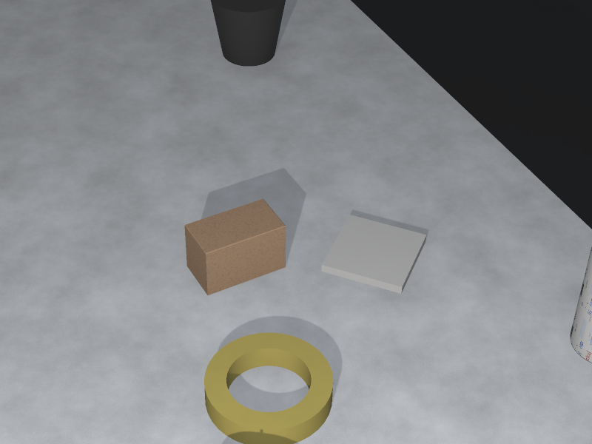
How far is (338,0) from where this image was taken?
1599mm

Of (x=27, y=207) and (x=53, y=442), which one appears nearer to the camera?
(x=53, y=442)

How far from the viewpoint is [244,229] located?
1146 mm

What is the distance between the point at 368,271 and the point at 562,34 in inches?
73.71

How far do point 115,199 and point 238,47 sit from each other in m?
0.293

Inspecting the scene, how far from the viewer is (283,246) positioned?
1168mm

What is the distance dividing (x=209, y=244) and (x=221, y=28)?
40.9cm

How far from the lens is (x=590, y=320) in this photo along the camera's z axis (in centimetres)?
106.5

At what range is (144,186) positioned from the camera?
4.214 ft

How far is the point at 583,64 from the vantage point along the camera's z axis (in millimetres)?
2773

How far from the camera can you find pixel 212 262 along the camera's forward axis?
113.1 cm

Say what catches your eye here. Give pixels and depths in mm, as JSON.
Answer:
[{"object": "tile", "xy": [374, 254], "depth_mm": 1194}]

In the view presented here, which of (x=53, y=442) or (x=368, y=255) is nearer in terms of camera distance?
(x=53, y=442)

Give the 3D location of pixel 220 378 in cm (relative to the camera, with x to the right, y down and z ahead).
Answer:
(-6.7, 14.0, 104.2)

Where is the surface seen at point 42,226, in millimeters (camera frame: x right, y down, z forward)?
(-268, 4, 1232)

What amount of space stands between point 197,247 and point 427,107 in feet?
1.338

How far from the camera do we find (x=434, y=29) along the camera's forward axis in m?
2.881

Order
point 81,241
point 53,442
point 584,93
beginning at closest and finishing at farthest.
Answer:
point 53,442, point 81,241, point 584,93
